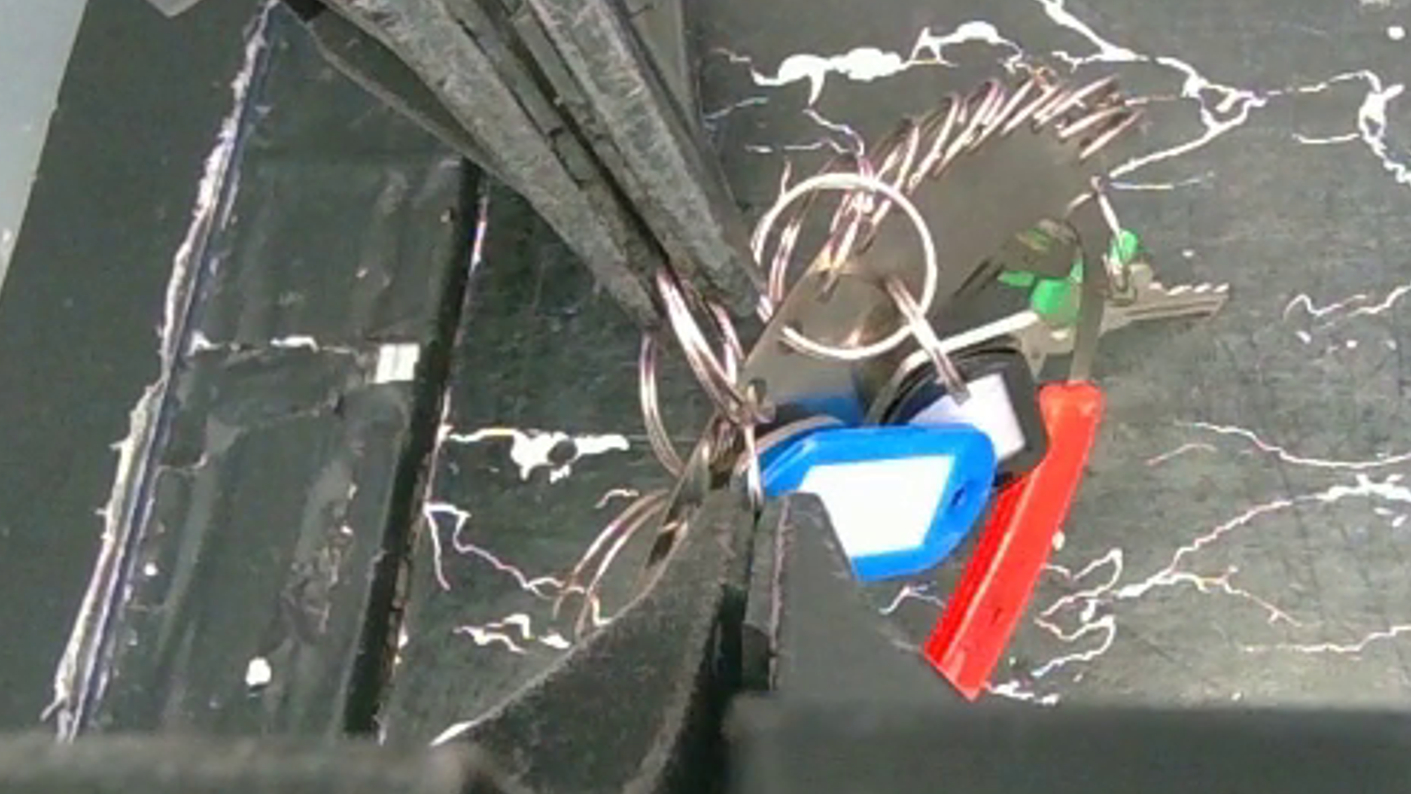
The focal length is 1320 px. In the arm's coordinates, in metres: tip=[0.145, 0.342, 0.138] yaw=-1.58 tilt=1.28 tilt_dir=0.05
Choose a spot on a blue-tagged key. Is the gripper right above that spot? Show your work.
Blue-tagged key: pixel (904, 479)
Spot straight below the gripper: (890, 691)
Gap right in the image ≈ 0.016 m
Gap up in the image ≈ 0.006 m
Image right, in the arm's axes = (cos(yaw), sin(yaw)) = (cos(-1.58), sin(-1.58)) = (-0.009, -1.000)
Image up, in the arm's axes = (-sin(yaw), cos(yaw)) = (1.000, -0.009)
Move = gap right × image right + gap up × image up = 0.016 × (-0.009, -1.000) + 0.006 × (1.000, -0.009) = (0.006, -0.016) m
Goal = tip + move = (0.145, 0.342) + (0.006, -0.016) = (0.151, 0.326) m
Distance to move = √(0.006² + (-0.016)²) = 0.017 m
Lined up (within 0.02 m)? 0.017 < 0.02, so yes
